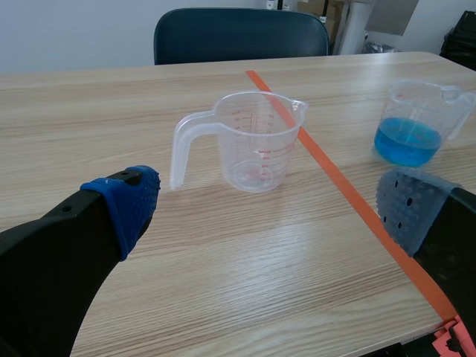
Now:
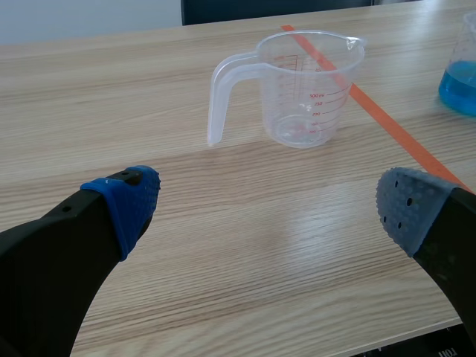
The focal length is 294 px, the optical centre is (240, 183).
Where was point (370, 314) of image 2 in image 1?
[302, 345]
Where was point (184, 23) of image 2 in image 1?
[155, 62]
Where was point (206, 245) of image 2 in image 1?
[163, 284]
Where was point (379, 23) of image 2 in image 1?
[332, 73]
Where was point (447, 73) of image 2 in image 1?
[379, 128]
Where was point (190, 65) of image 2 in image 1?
[158, 107]
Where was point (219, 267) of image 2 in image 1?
[174, 304]
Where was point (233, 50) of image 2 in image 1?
[200, 93]
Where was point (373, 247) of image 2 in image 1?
[309, 284]
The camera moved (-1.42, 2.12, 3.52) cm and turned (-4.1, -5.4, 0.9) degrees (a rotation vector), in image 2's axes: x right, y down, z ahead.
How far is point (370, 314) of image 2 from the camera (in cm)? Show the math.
In image 1: (302, 345)
Lens distortion: small
Without the rotation = (302, 345) rotated by (4.1, 5.4, -0.9) degrees = (331, 321)
Parallax in x = 331 - 370 = -39 px
Pixels from centre = 331 - 240 = 91 px
Depth = (focal length · move right - pixels from centre · move ahead) / parallax = (294 · (-1.42) - 91 · 3.52) / (-39) = (-417.48 - 320.32) / (-39) = -737.8 / (-39) = 18.9 cm
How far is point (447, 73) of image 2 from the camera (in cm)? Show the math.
In image 1: (379, 128)
Lens distortion: small
Without the rotation = (379, 128) rotated by (4.1, 5.4, -0.9) degrees = (416, 100)
Parallax in x = 416 - 447 = -31 px
Pixels from centre = 416 - 240 = 176 px
Depth = (focal length · move right - pixels from centre · move ahead) / parallax = (294 · (-1.42) - 176 · 3.52) / (-31) = (-417.48 - 619.52) / (-31) = -1037 / (-31) = 33.5 cm
